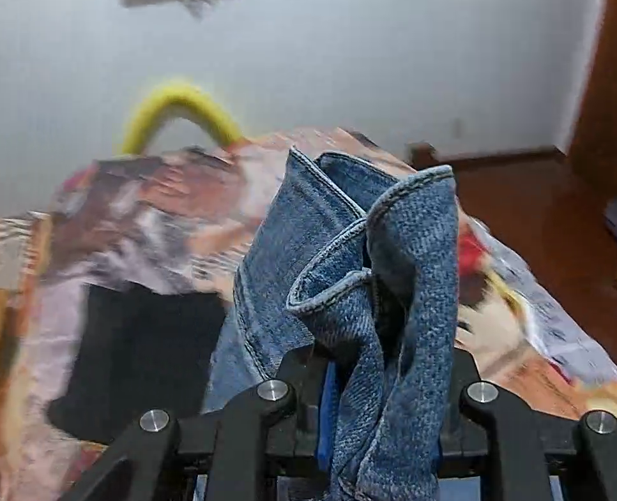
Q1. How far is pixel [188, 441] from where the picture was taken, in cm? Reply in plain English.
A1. From where the picture was taken, pixel [188, 441] is about 7.6 cm away.

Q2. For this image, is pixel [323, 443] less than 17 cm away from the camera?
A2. Yep

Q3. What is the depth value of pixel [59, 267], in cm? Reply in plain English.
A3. The distance between the lens and pixel [59, 267] is 57.4 cm.

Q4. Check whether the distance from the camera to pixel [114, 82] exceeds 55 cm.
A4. Yep

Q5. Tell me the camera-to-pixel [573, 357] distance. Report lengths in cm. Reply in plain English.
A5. The camera is separated from pixel [573, 357] by 47.5 cm.

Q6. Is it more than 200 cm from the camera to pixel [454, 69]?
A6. Nope

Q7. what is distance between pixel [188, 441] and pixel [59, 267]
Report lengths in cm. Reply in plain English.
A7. The distance separating pixel [188, 441] and pixel [59, 267] is roughly 64.0 cm.

